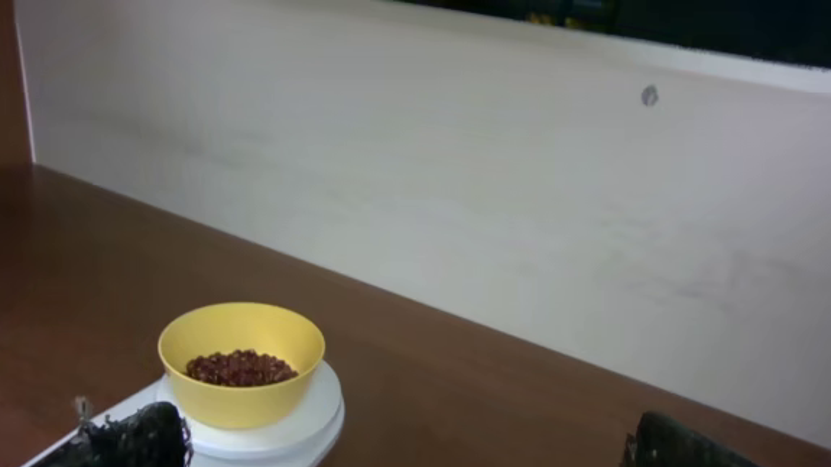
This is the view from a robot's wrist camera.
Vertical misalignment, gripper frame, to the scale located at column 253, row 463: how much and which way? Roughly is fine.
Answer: Estimate: 19 cm down.
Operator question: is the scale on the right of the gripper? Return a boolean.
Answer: False
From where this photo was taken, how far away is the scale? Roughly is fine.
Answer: 33 cm from the camera.
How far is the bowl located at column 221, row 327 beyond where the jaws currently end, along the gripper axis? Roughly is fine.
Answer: Still 27 cm.
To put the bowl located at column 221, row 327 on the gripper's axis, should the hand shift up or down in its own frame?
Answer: Move down.
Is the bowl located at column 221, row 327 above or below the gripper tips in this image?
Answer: The bowl located at column 221, row 327 appears above the gripper tips in the image.
